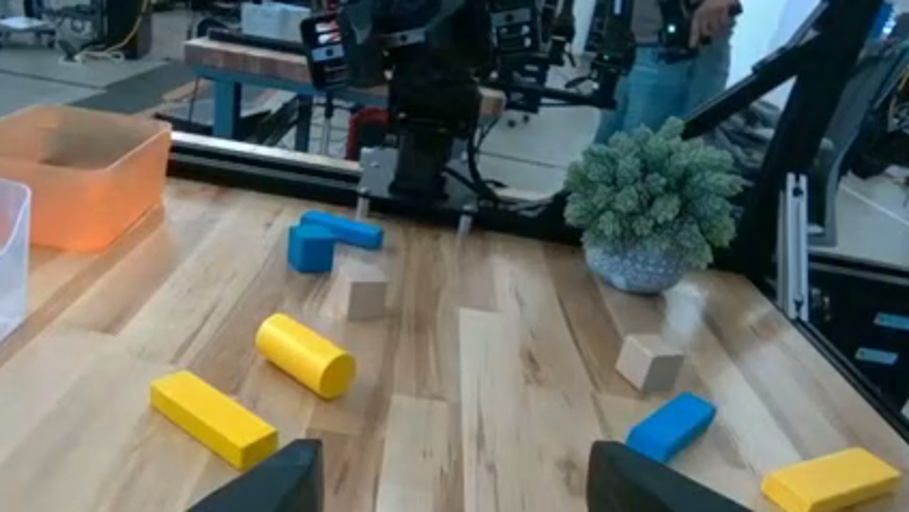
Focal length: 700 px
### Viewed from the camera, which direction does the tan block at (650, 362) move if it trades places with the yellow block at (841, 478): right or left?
Right.

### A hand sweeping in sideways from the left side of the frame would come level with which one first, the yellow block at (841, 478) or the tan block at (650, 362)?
The tan block.

